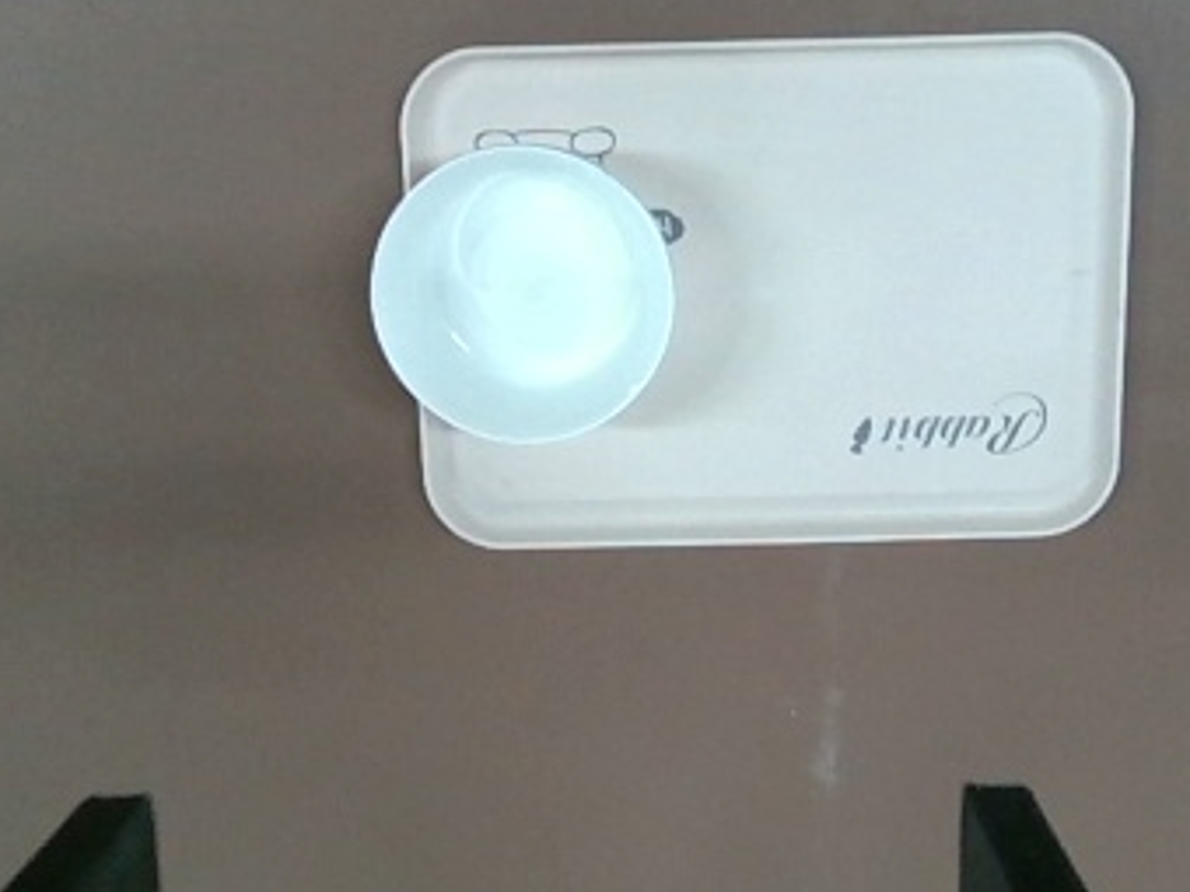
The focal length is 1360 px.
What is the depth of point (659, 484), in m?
0.607
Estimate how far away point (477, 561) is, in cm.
61.7
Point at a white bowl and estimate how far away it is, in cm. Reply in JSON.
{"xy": [519, 285], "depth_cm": 57.2}
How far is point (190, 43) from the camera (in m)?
0.571
